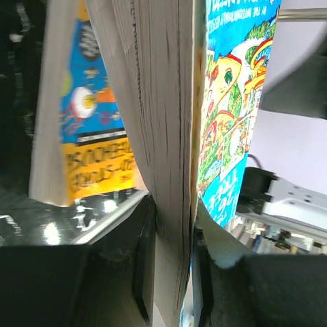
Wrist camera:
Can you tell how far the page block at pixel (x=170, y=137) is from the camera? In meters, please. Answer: Maybe 0.093 m.
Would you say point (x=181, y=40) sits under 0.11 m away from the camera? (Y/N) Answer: Y
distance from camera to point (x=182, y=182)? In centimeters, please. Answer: I'd estimate 9.8 cm.
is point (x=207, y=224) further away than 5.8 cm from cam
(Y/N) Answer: Y
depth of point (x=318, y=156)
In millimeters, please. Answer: It's roughly 720 mm from the lens.
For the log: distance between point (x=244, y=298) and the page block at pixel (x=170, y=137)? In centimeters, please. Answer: Somewhere around 6.1 cm.
